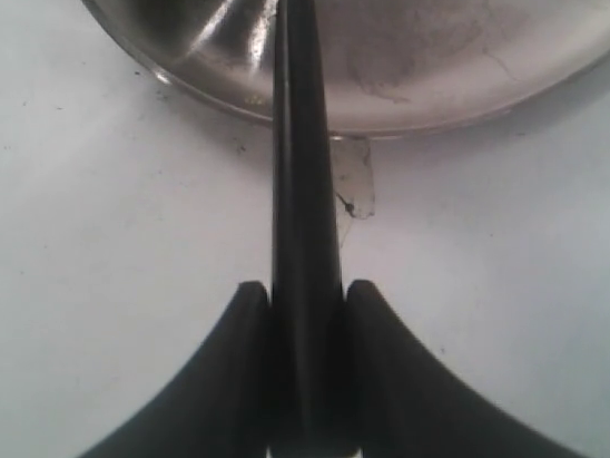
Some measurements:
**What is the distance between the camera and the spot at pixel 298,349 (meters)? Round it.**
0.11 m

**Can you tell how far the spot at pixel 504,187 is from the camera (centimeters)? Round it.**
19 cm

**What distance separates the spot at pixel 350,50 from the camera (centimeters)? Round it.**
20 cm

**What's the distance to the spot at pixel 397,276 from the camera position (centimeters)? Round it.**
19 cm

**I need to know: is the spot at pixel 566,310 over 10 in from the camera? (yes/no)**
No

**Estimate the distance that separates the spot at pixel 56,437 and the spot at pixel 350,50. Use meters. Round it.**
0.17 m

